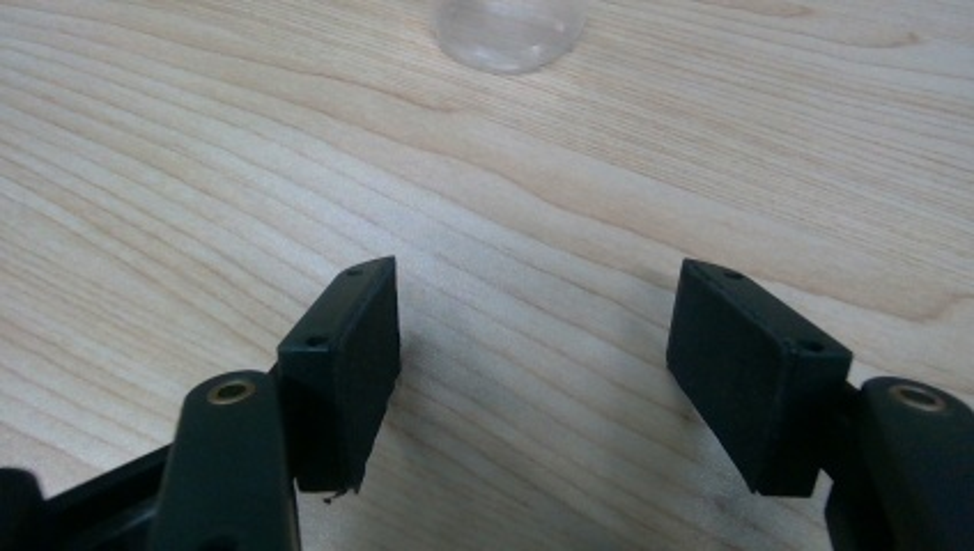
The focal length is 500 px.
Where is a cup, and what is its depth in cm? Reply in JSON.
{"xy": [506, 28], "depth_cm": 16.1}
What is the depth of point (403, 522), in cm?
9.3
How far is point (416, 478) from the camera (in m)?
0.096
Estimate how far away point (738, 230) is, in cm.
12.4
